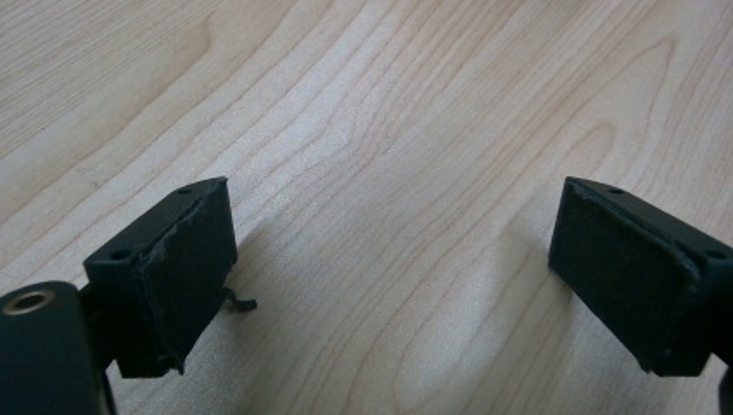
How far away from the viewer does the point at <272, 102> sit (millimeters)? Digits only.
120
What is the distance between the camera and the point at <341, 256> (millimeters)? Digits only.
99
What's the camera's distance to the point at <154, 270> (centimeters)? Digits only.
6.2
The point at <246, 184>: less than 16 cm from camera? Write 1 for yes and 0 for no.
1
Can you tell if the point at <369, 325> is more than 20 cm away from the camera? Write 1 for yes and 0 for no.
0
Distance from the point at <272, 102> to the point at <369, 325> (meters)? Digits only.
0.075
